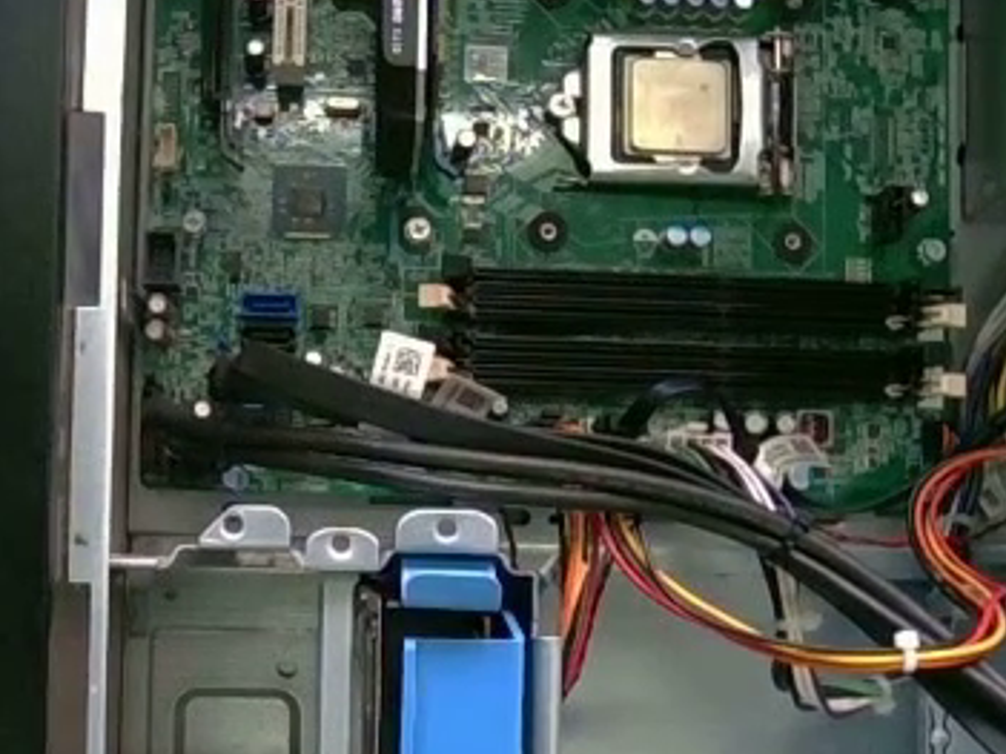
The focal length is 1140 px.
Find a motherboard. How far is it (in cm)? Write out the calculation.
Location: (548, 124)
Edge pixels: (148, 132), (953, 166)
Apparent span = sqrt((953 - 148)^2 + (166 - 132)^2) = 806 px
Actual span: about 24.8 cm
Depth = focal length * actual span / apparent span = 1140 * 24.8 / 806 = 35.1 cm
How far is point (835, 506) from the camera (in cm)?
34.1
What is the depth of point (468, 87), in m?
0.34
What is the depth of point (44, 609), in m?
0.17
